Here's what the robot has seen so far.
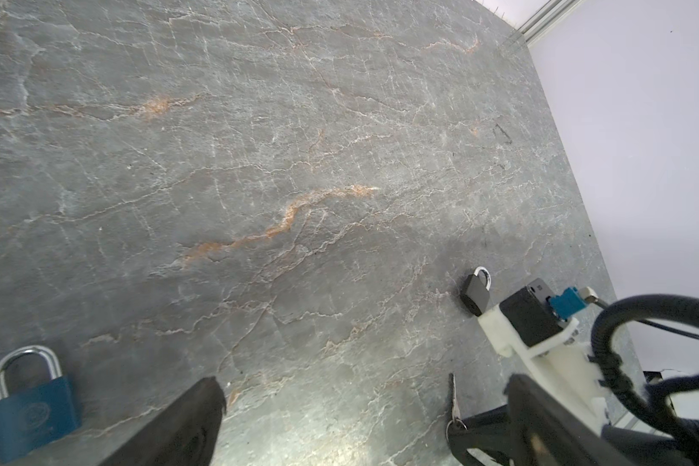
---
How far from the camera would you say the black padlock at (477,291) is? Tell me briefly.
Roughly 30 cm from the viewpoint.
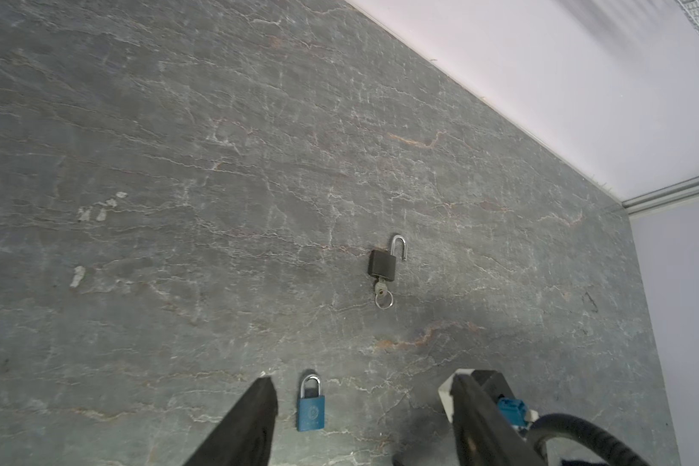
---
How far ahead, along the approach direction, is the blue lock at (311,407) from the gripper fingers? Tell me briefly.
11 cm in the pointing direction.
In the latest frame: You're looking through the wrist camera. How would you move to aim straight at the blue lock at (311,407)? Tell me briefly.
Just 4 cm to the left and 16 cm down.
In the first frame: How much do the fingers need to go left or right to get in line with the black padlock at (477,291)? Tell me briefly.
Best guess: 13 cm to the right.
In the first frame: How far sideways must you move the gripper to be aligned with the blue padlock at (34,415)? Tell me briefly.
Maybe 14 cm to the left.
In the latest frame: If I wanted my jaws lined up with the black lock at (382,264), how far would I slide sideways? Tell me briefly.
Close to 3 cm to the right.
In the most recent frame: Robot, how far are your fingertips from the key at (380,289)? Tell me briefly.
Approximately 24 cm.
